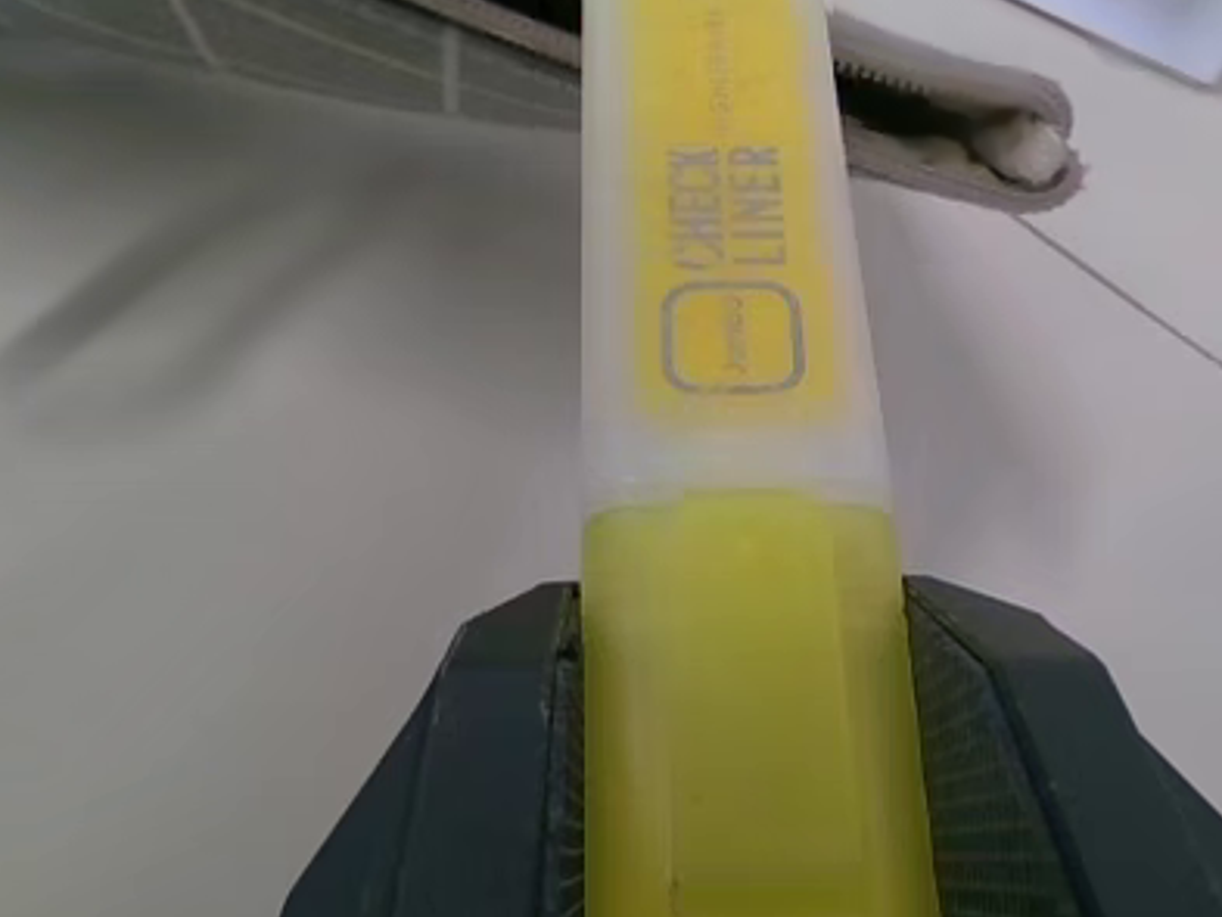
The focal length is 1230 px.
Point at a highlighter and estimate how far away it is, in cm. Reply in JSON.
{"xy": [754, 784], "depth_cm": 8.4}
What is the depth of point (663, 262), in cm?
10.9
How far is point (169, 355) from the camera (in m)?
0.206
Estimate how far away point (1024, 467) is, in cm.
25.0
